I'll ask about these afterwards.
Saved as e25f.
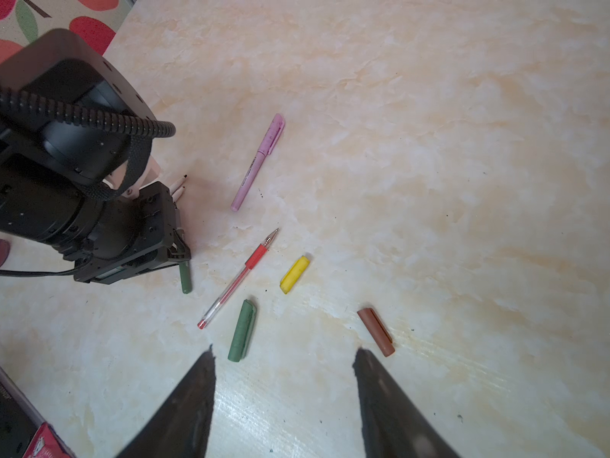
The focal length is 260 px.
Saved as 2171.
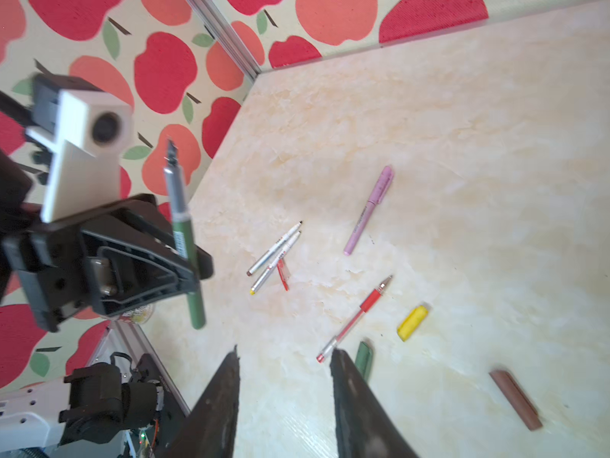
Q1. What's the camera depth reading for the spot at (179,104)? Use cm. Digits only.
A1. 64.7

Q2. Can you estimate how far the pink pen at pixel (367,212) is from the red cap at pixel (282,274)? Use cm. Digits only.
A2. 16.4

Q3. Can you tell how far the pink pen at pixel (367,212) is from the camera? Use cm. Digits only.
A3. 37.6

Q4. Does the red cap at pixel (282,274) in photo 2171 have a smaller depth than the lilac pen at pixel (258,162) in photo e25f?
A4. No

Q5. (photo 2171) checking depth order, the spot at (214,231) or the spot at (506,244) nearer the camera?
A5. spot at (506,244)

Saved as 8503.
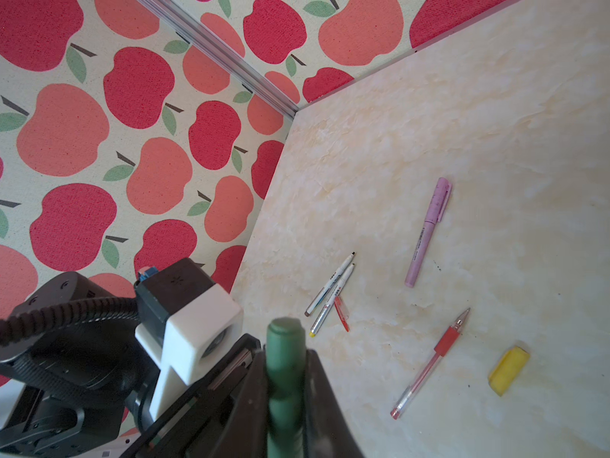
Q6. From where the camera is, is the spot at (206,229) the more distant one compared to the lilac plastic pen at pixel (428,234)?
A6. Yes

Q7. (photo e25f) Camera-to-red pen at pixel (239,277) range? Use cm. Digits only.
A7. 29.4

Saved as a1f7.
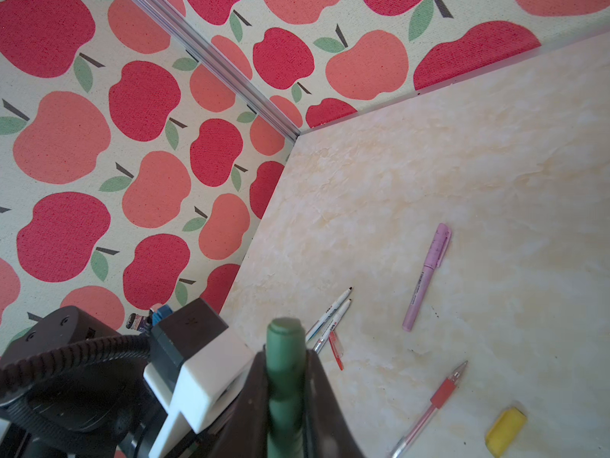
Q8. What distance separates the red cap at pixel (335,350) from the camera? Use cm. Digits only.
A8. 39.6

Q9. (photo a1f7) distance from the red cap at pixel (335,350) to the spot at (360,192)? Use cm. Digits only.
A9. 26.4

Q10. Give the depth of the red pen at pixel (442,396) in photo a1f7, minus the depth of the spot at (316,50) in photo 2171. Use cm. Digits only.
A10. -34.1

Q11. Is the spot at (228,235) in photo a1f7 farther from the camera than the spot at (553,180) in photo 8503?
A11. Yes

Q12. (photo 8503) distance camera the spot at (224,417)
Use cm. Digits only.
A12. 15.9

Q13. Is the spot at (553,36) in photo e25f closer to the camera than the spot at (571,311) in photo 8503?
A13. No

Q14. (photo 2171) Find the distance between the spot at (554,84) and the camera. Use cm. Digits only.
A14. 32.4

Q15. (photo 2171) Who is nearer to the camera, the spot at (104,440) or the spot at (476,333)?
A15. spot at (476,333)

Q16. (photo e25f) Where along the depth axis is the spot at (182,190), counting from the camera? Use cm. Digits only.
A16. 35.4

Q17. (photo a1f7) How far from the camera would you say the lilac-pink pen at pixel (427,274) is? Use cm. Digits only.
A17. 34.2

